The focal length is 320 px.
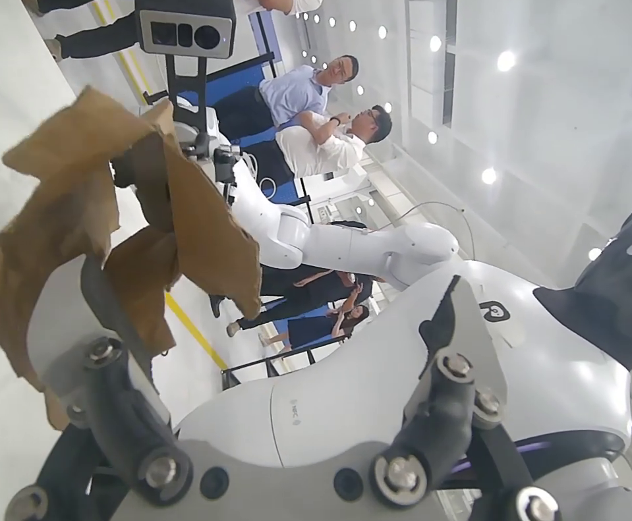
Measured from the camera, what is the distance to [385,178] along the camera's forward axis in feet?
18.995

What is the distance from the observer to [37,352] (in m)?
0.070

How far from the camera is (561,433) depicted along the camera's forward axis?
1.084 ft

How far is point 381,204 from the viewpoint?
5594 millimetres

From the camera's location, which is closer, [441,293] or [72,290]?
[72,290]

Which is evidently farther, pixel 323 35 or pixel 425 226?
pixel 323 35

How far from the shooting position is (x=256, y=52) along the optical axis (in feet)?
8.592

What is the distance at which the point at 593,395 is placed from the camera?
0.350 metres

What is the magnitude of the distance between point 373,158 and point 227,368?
187.89 inches

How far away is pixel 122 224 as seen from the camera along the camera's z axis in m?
0.581

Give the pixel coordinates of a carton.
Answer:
(80, 218)

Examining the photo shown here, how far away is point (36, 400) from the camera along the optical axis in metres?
0.290

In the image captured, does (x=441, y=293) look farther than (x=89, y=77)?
No

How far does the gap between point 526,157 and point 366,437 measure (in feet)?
14.184

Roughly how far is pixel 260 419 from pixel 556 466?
14.42 inches

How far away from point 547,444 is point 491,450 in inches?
14.19

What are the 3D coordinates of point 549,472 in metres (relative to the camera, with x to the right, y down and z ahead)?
(0.252, 0.227, 0.340)

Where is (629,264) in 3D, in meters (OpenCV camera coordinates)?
(0.399, 0.005, 0.411)
